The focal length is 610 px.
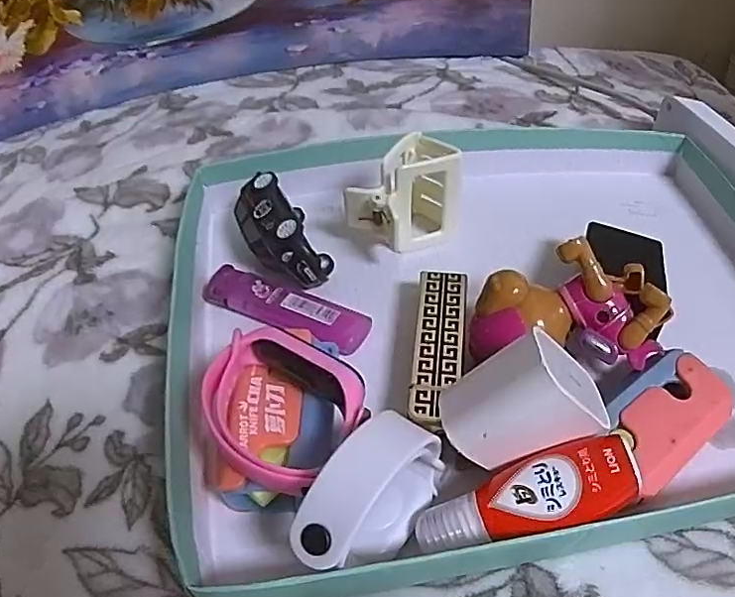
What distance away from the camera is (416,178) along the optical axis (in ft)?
0.93

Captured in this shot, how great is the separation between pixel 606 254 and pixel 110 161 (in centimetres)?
32.7

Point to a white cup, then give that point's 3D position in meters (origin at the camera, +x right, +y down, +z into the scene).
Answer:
(529, 403), at (0.049, 0.031, 0.180)

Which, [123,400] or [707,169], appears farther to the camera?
[707,169]

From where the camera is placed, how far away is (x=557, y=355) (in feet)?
0.62

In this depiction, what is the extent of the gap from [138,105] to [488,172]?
0.957ft

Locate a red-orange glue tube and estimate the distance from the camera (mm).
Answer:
[544,497], 176 mm

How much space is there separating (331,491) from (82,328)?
18.5 centimetres

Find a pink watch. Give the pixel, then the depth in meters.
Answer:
(281,408), 0.216 meters

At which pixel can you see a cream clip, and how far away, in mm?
(420, 194), 291 mm

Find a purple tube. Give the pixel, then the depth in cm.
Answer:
[291,303], 26.6 cm

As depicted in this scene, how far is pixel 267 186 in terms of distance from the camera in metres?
0.29

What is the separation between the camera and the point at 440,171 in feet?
0.91

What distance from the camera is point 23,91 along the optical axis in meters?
0.45

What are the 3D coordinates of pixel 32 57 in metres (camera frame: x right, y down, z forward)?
(-0.275, -0.226, 0.434)

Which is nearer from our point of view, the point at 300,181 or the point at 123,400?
the point at 123,400

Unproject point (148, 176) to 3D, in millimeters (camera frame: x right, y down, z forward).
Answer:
(-138, -85, 372)

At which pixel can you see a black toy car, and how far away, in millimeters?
(281, 229), 271 millimeters

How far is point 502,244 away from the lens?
30.5cm

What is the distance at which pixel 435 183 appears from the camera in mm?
283

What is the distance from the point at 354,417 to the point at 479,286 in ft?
0.37

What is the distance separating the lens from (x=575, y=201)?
333 millimetres

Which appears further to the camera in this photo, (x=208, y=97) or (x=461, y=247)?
(x=208, y=97)
